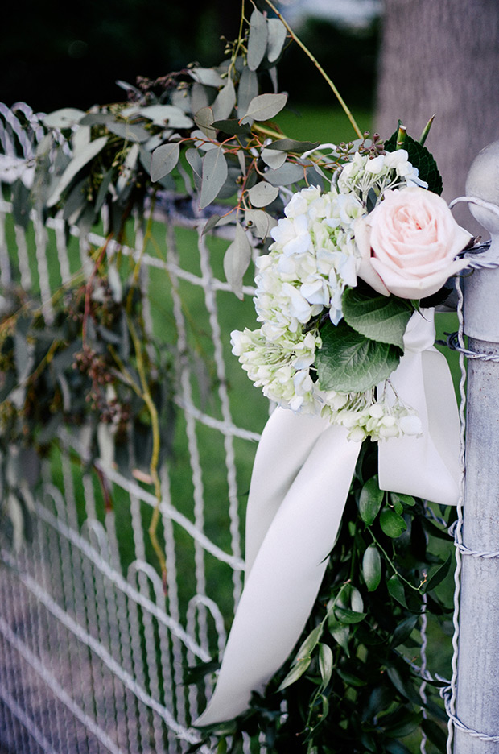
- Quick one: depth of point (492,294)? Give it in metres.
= 0.759
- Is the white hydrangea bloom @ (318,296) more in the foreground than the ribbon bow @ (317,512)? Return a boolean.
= true
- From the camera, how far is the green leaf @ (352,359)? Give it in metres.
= 0.760
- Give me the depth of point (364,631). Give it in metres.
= 0.916
